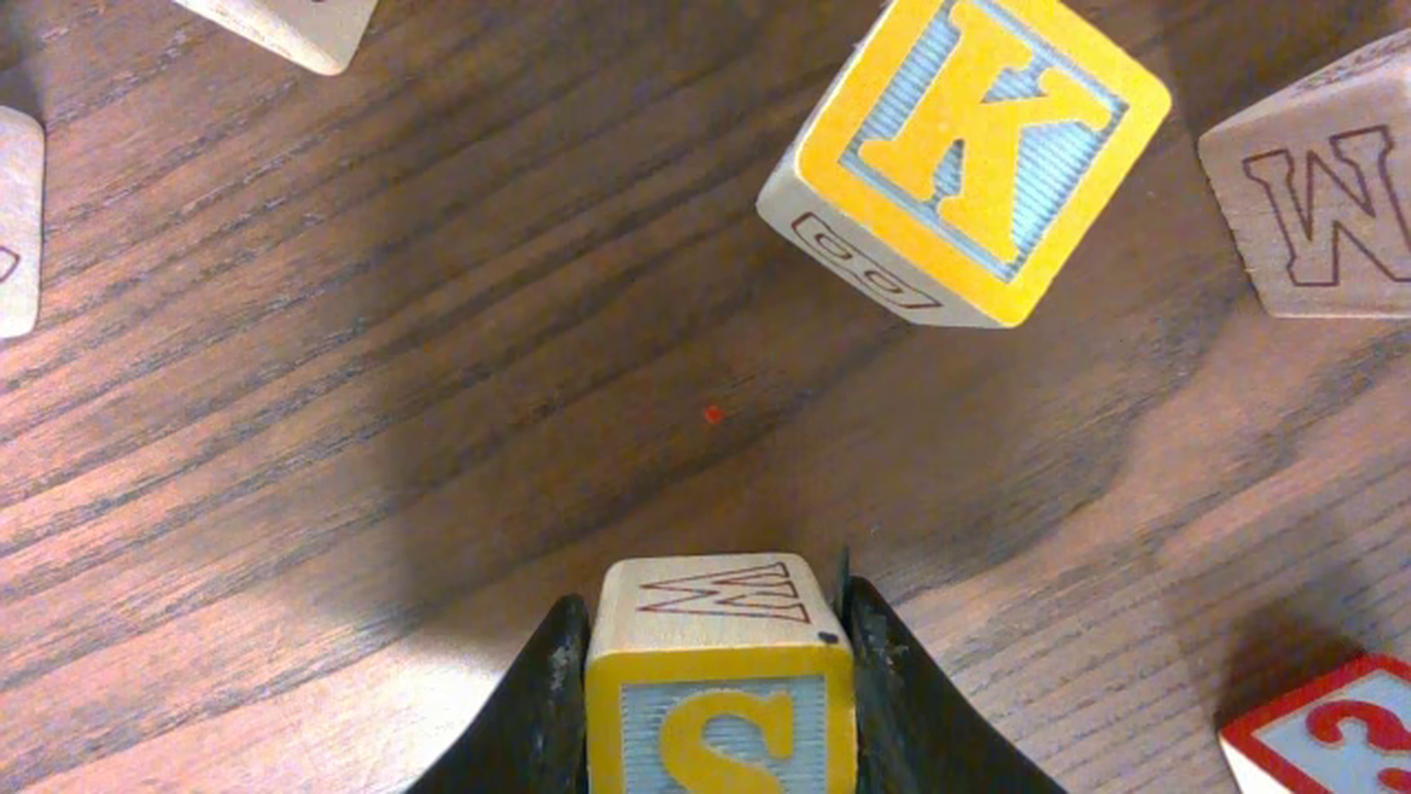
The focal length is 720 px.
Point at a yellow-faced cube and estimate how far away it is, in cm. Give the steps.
Position in the image: (722, 715)
Edge pixels: (587, 673), (852, 673)
Size in pixels = 852 - 587 = 265 px
Physical size: about 2.9 cm
Depth = focal length * physical size / size in pixels = 720 * 2.9 / 265 = 7.9 cm
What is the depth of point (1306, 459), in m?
0.110
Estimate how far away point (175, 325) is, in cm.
9.9
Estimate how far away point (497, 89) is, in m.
0.098
